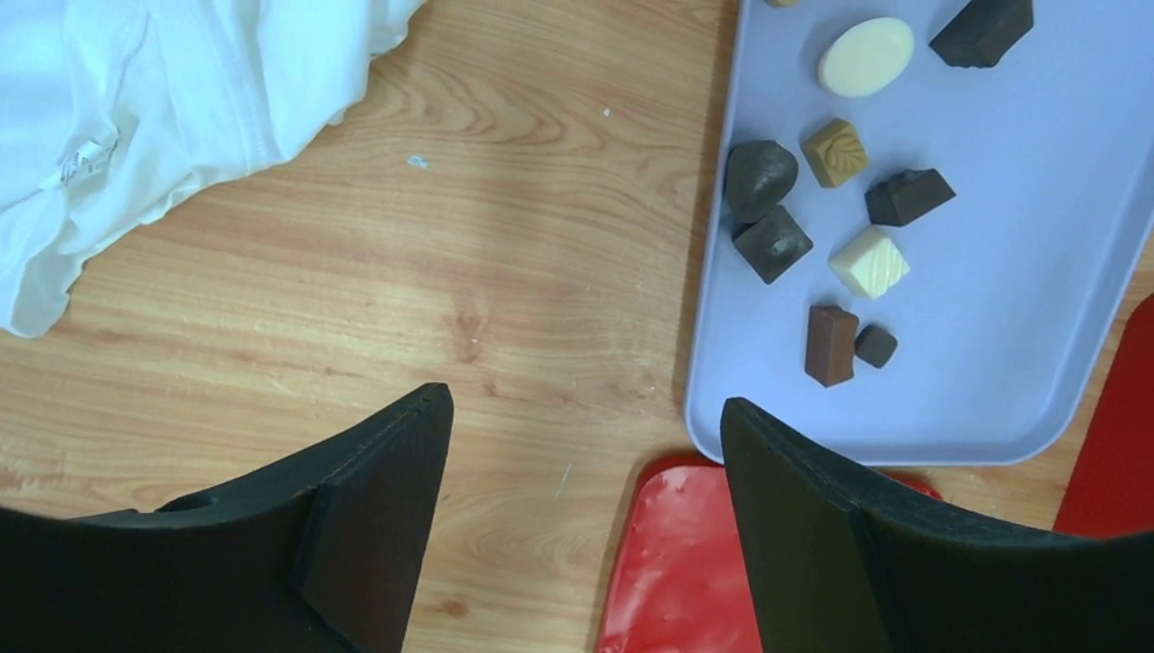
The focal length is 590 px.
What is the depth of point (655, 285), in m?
0.280
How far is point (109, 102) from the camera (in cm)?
18.3
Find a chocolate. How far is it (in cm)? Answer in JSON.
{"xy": [830, 320], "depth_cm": 27.6}
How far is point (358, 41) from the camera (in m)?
0.184
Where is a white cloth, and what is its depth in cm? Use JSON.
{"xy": [170, 94], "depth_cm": 17.9}
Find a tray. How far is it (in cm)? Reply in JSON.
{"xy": [1032, 128], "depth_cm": 27.1}
